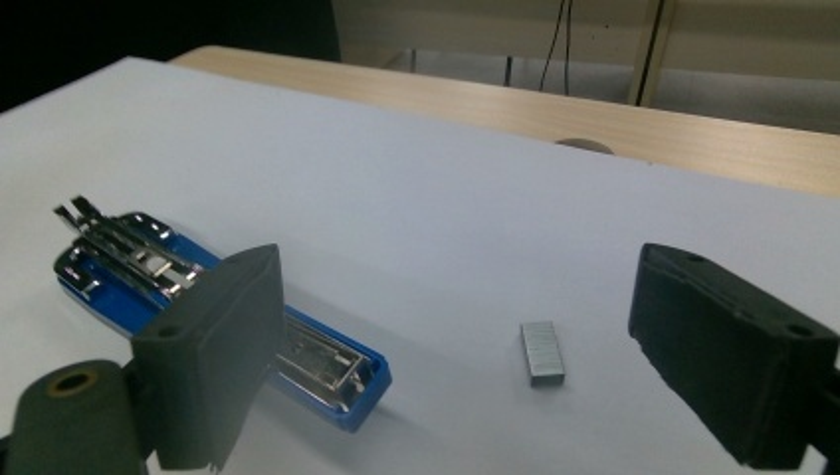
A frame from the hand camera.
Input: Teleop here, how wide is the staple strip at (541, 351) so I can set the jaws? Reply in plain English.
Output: It measures about 0.5 in.
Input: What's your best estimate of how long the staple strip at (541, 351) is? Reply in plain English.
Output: close to 1.0 in
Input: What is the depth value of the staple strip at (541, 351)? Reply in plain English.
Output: Somewhere near 6.6 in.
